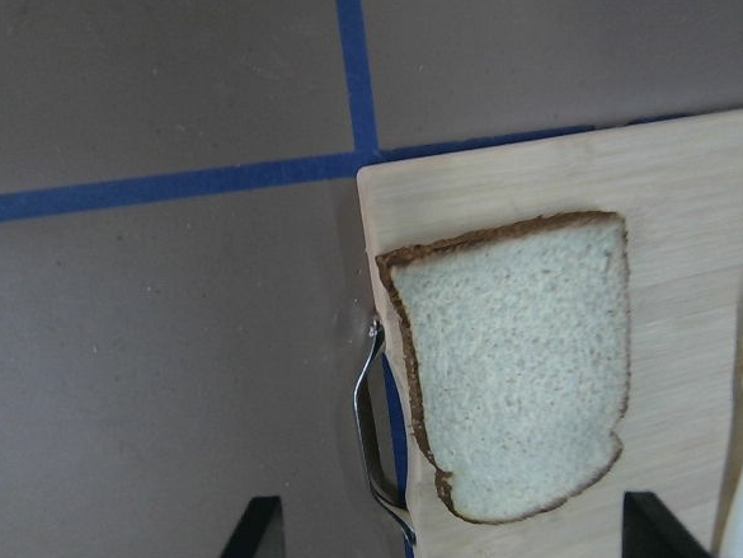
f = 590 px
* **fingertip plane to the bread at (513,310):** 9.8 cm
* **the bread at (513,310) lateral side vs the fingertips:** right
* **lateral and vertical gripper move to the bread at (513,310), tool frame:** right by 3.4 cm; up by 4.4 cm
